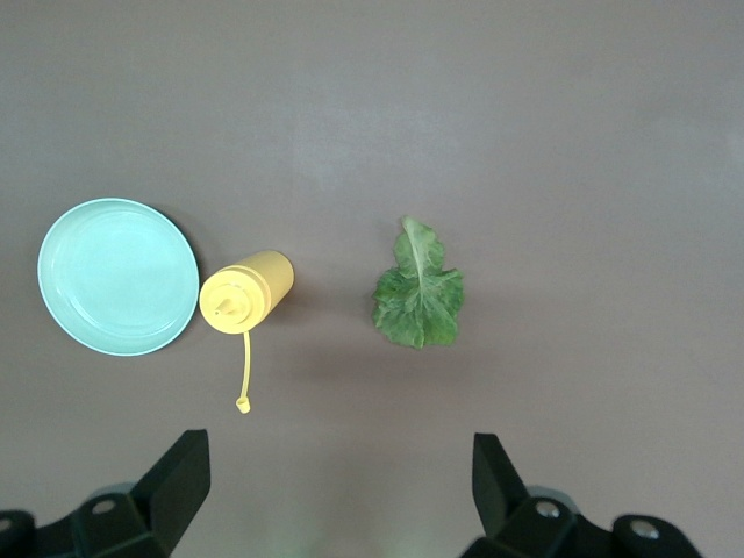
Suppose a calibration error shifted a marker from the lettuce leaf to the yellow squeeze bottle @ <244, 293>. In which direction is the shift, right or left?
Answer: left
If this camera image were flipped horizontally twice, which side of the yellow squeeze bottle @ <244, 293> would the lettuce leaf be on: left or right?
Answer: right
